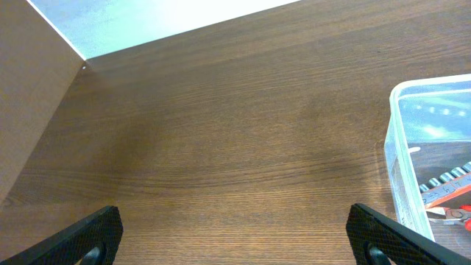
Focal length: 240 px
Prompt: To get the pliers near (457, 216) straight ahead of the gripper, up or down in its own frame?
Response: Down.

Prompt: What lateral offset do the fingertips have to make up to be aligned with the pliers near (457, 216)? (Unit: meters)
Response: Right: 0.224 meters.

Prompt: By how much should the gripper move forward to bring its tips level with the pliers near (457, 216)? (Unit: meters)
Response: 0.108 meters.

